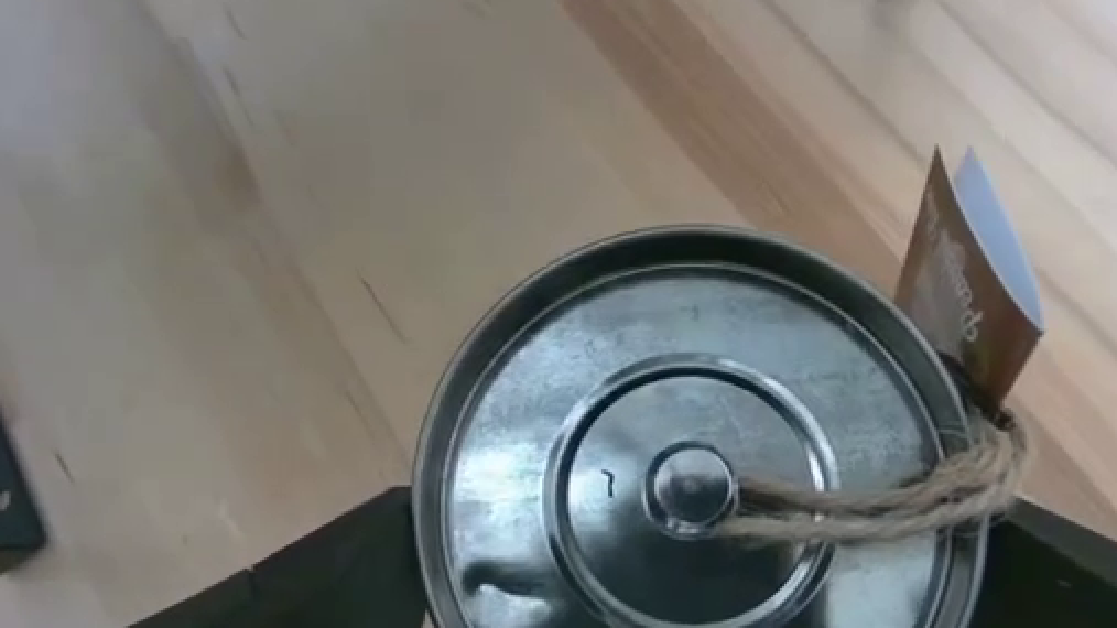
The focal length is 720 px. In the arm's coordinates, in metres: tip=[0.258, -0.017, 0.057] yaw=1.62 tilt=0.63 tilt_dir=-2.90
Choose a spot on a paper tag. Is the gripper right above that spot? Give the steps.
Paper tag: pixel (966, 289)
Going straight down, the gripper lands at: (680, 506)
Error right in the image ≈ 0.040 m
Error up in the image ≈ 0.028 m
Image right, in the arm's axes = (cos(yaw), sin(yaw)) = (cos(1.62), sin(1.62)) = (-0.049, 0.999)
Image up, in the arm's axes = (-sin(yaw), cos(yaw)) = (-0.999, -0.049)
Move = error right * image right + error up * image up = 0.040 * (-0.049, 0.999) + 0.028 * (-0.999, -0.049) = (-0.030, 0.039) m
Target = tip + move = (0.258, -0.017) + (-0.030, 0.039) = (0.228, 0.022) m
Length of the move = sqrt((-0.030)^2 + 0.039^2) = 0.049 m
Lined up (within 0.02 m)? 0.049 >= 0.02, so no
